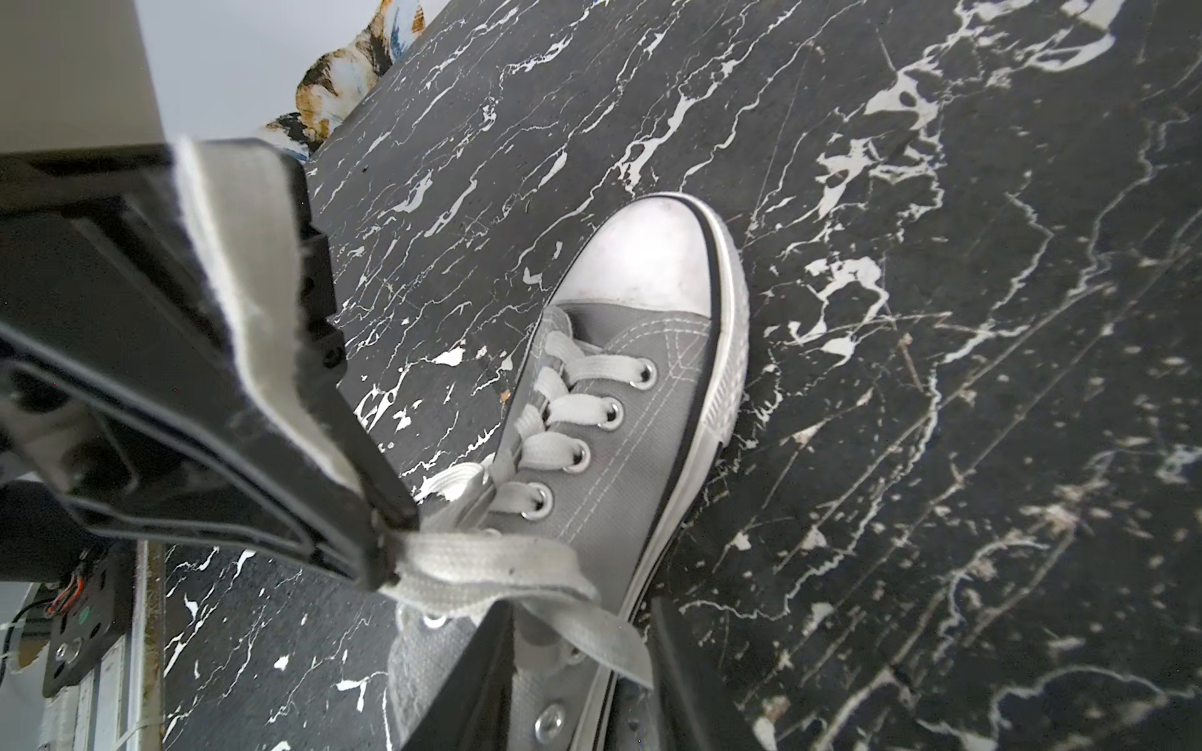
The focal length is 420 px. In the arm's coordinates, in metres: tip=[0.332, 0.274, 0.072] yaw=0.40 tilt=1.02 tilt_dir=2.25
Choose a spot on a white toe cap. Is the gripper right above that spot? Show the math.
White toe cap: at (640, 267)
Going straight down, the gripper lands at: (633, 624)
Error right in the picture ≈ 0.005 m
Error up in the picture ≈ 0.123 m
Picture right, in the arm's axes = (cos(yaw), sin(yaw)) = (cos(0.40), sin(0.40)) = (0.921, 0.389)
Picture up, in the arm's axes = (-sin(yaw), cos(yaw)) = (-0.389, 0.921)
Move = error right × picture right + error up × picture up = 0.005 × (0.921, 0.389) + 0.123 × (-0.389, 0.921) = (-0.043, 0.115) m
New position = tip + move = (0.332, 0.274) + (-0.043, 0.115) = (0.289, 0.389) m
Distance to move = √((-0.043)² + 0.115²) = 0.123 m
Lined up (within 0.02 m)? 0.123 ≥ 0.02, so no
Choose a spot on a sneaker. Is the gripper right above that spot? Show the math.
Sneaker: at (598, 442)
Going straight down, the gripper lands at: (633, 624)
Error right in the picture ≈ -0.012 m
Error up in the picture ≈ 0.052 m
Picture right, in the arm's axes = (cos(yaw), sin(yaw)) = (cos(0.40), sin(0.40)) = (0.921, 0.389)
Picture up, in the arm's axes = (-sin(yaw), cos(yaw)) = (-0.389, 0.921)
Move = error right × picture right + error up × picture up = -0.012 × (0.921, 0.389) + 0.052 × (-0.389, 0.921) = (-0.031, 0.043) m
New position = tip + move = (0.332, 0.274) + (-0.031, 0.043) = (0.301, 0.317) m
Distance to move = √((-0.031)² + 0.043²) = 0.053 m
Lined up (within 0.02 m)? 0.053 ≥ 0.02, so no
